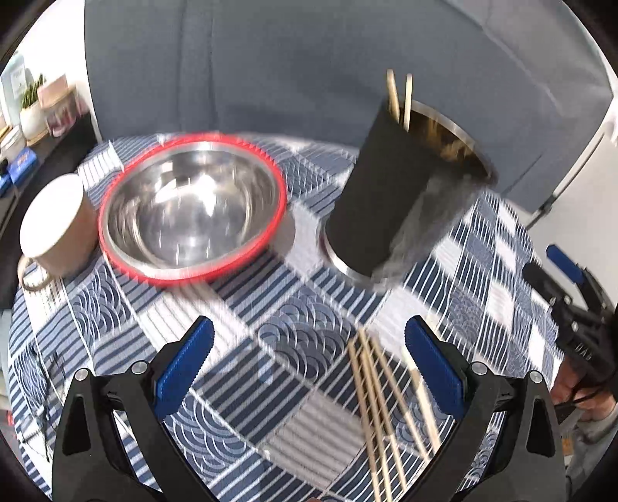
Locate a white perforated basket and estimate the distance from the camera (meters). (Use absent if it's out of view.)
absent
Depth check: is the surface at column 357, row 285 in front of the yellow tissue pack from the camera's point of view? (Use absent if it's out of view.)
absent
